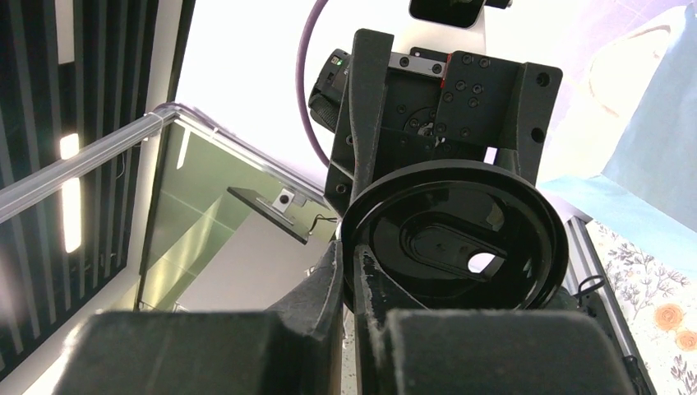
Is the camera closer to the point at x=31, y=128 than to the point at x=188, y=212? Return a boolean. True
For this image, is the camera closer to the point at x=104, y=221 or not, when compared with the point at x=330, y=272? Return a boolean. False
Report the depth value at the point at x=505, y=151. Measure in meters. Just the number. 0.19
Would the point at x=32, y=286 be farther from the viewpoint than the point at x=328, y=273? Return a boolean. True
